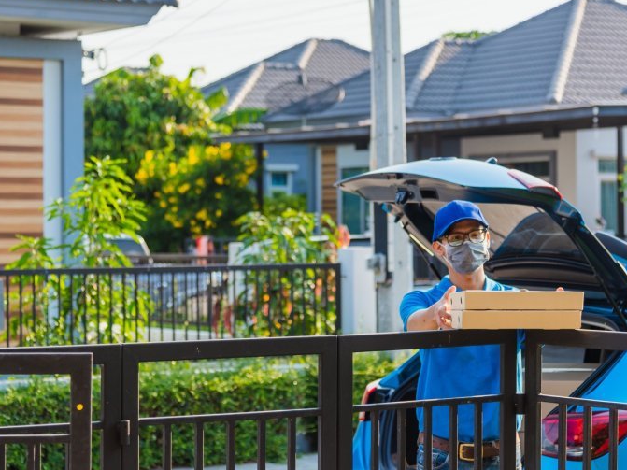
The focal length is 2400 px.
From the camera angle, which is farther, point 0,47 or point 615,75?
point 615,75

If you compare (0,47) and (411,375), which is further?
(0,47)

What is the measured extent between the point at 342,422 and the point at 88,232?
12025 mm

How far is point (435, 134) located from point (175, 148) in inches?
861

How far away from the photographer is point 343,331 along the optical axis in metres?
20.0

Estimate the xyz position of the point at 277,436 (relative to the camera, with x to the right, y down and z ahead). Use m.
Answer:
(-0.27, 1.49, 17.70)

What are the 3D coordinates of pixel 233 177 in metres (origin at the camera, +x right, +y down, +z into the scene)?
(-1.73, -1.25, 51.72)

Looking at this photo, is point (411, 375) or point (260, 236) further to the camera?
point (260, 236)

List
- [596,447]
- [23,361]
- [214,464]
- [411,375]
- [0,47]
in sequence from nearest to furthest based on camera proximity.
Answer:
[23,361], [596,447], [411,375], [214,464], [0,47]

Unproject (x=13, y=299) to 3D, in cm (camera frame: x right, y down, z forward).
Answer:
(-251, 54, 2008)

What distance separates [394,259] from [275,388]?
114 inches

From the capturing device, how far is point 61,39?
73.0ft

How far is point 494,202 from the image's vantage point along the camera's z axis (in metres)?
10.1

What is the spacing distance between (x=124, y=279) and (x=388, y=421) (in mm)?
7433

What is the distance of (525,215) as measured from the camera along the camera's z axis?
10595 mm

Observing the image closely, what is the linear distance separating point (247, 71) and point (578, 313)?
68.3 m

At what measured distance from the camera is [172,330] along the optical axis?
19.8 metres

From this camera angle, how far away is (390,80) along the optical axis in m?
20.3

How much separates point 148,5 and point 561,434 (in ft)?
44.5

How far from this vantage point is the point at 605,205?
1766 inches

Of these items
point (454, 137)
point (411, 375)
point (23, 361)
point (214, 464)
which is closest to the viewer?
point (23, 361)

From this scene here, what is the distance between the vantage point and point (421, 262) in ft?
124

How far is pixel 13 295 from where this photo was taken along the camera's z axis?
20003mm
